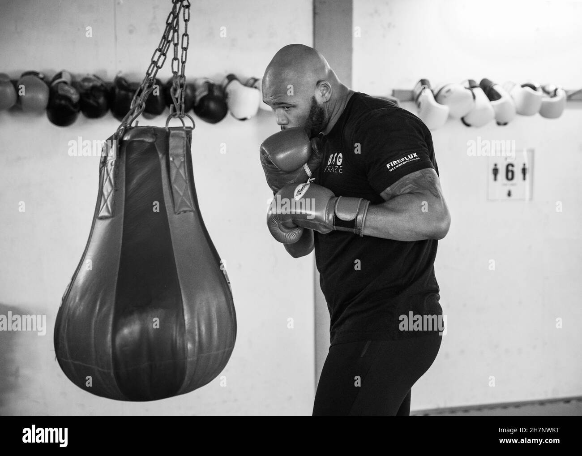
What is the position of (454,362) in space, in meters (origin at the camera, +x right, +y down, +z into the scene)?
(0.93, 0.77, 2.99)

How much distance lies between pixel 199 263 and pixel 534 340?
248 cm

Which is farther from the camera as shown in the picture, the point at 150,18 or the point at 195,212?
the point at 150,18

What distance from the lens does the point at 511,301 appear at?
302cm

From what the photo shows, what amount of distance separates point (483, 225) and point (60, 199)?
2231 mm

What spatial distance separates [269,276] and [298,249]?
1.09 metres

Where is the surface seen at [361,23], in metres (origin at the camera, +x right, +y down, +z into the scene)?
(0.37, -1.07, 2.74)

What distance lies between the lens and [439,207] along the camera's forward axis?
3.98 feet

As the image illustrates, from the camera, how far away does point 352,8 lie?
2.67 metres

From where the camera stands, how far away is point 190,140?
1.41 m

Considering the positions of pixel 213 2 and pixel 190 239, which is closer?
pixel 190 239

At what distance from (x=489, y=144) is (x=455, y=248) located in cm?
60

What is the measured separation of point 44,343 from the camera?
2.51m

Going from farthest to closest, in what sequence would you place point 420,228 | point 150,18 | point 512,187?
point 512,187
point 150,18
point 420,228

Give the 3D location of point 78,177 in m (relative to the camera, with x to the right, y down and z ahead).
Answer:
(-1.01, -0.24, 2.49)

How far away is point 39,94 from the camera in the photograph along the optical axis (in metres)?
2.23

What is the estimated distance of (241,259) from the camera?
270 centimetres

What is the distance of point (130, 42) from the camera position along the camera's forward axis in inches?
97.3

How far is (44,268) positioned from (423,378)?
6.85 ft

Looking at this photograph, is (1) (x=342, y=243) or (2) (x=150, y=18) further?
(2) (x=150, y=18)

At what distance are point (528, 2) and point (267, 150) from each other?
2.23 m

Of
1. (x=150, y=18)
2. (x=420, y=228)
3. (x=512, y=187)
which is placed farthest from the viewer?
(x=512, y=187)
